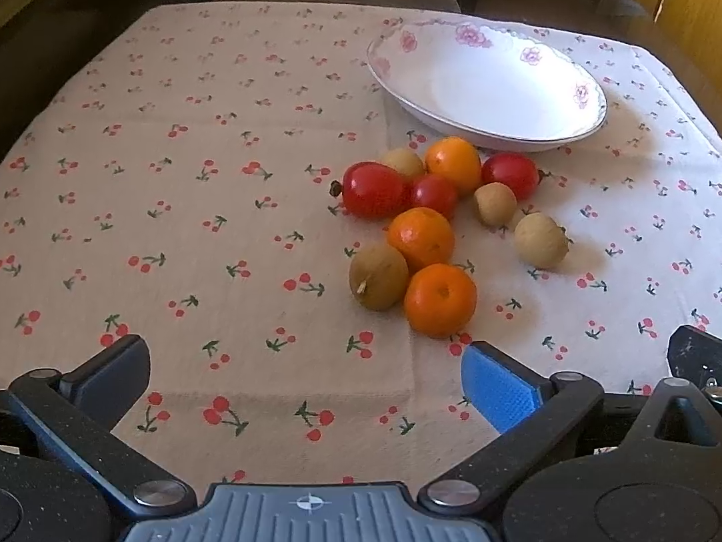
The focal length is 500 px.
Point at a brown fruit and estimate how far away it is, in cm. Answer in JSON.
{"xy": [379, 278], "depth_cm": 22.2}
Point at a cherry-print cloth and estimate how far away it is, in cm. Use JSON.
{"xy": [164, 205], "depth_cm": 27.5}
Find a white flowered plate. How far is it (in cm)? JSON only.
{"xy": [475, 81], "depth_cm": 37.7}
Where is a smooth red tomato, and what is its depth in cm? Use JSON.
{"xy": [512, 169], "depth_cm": 27.7}
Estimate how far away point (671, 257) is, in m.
0.257
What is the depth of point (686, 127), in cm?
35.5
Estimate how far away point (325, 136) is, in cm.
32.6
